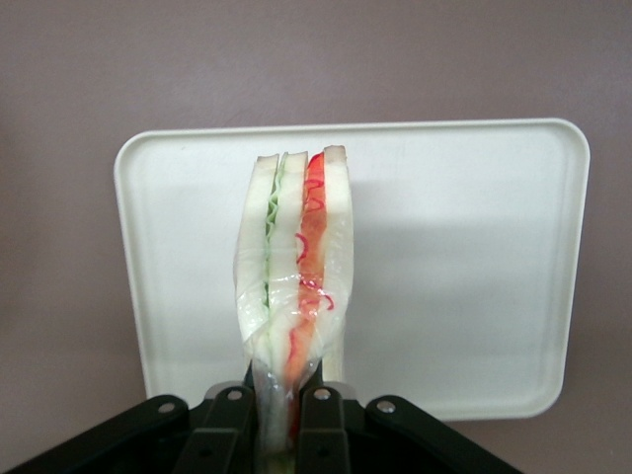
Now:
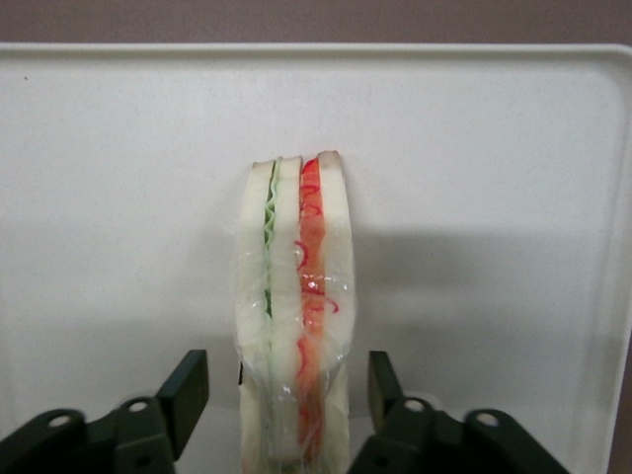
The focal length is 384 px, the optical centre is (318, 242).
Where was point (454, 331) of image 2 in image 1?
[462, 298]
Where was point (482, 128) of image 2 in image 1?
[476, 169]
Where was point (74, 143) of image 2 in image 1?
[216, 189]
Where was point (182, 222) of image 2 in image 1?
hidden
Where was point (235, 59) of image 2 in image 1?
[319, 133]
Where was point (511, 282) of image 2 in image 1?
[497, 266]
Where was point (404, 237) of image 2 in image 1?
[428, 239]
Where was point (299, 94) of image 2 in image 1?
[360, 152]
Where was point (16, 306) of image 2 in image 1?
[175, 295]
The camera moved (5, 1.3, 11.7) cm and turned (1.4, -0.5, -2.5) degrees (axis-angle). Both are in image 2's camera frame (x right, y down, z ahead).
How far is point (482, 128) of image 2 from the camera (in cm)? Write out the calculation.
Match in image 1: (476, 169)
Lens distortion: small
Corrected for the turn = (476, 169) rotated by (-1.4, 0.5, 2.5) degrees = (482, 185)
Disparity in y = 185 − 128 = 57 px
Pixels from centre = 185 − 242 = -57 px
Depth = (focal length × move down − pixels from centre × move ahead) / disparity = (384 × 1.3 − (-57) × 11.7) / 57 = (499.2 − (-666.9)) / 57 = 1166.1 / 57 = 20.5 cm
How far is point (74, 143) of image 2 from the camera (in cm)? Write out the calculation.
Match in image 1: (216, 189)
Lens distortion: small
Corrected for the turn = (216, 189) rotated by (-1.4, 0.5, 2.5) degrees = (222, 194)
Disparity in x = 222 − 74 = 148 px
Pixels from centre = 222 − 318 = -96 px
Depth = (focal length × move right − pixels from centre × move ahead) / disparity = (384 × 5 − (-96) × 11.7) / 148 = (1920 − (-1123.2)) / 148 = 3043.2 / 148 = 20.6 cm
